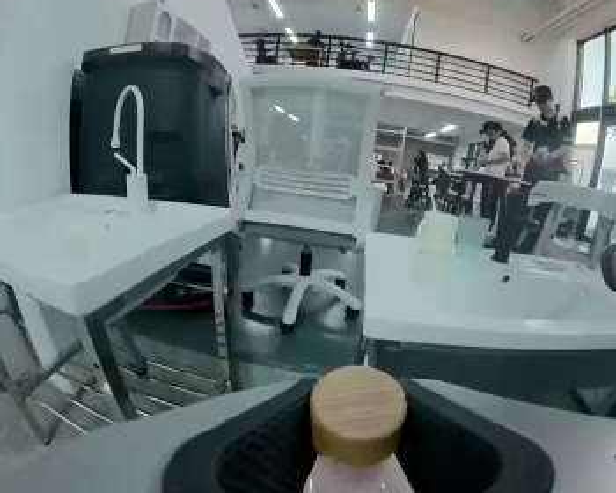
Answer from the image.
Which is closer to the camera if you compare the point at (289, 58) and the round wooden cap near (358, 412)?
round wooden cap near (358, 412)
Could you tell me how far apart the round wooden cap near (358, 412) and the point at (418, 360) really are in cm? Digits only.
27.3
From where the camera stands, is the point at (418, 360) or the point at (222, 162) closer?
point at (418, 360)
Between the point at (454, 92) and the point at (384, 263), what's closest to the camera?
point at (384, 263)
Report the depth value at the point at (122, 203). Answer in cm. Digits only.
73.6
